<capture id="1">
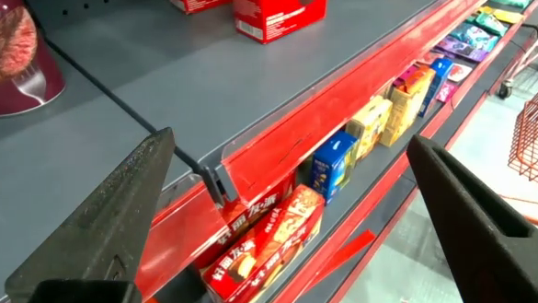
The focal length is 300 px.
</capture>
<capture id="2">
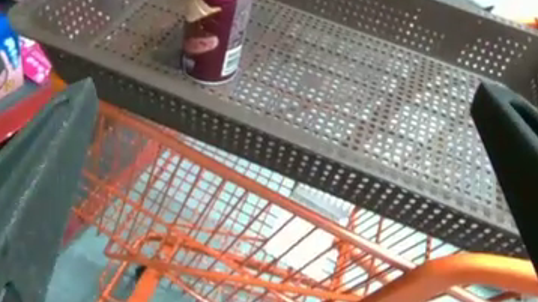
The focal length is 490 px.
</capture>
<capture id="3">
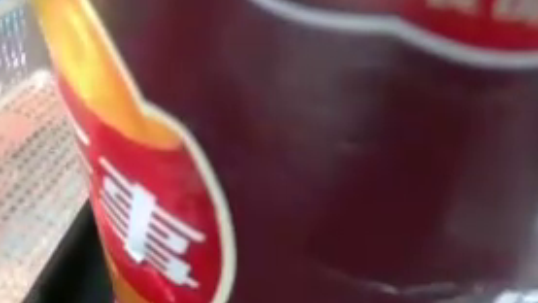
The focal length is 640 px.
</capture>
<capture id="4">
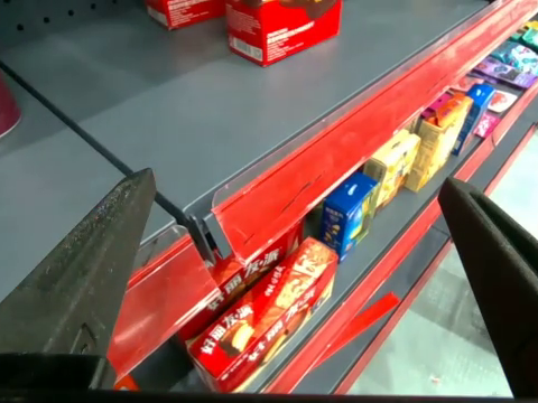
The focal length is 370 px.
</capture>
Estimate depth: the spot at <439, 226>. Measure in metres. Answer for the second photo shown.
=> About 0.406 meters
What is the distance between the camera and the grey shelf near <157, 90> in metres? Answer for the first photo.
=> About 0.241 meters
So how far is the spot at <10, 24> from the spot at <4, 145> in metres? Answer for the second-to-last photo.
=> About 0.112 meters
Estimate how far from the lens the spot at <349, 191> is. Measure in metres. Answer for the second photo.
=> About 0.422 meters
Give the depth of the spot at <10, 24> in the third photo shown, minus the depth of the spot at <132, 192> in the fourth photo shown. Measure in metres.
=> 0.476 meters
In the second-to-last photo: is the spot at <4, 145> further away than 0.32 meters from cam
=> Yes
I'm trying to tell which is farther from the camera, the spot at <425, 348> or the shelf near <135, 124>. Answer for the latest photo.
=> The spot at <425, 348>
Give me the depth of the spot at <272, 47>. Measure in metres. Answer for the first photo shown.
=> About 0.285 meters
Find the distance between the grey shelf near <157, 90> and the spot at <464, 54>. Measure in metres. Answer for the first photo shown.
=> About 1.134 meters
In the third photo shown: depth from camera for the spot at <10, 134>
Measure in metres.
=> About 0.582 meters
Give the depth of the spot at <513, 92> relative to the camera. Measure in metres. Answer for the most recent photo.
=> About 1.016 meters
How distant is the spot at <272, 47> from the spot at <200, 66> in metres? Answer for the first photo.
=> About 0.070 meters
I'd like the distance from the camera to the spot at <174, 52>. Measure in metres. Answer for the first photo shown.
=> About 0.282 meters
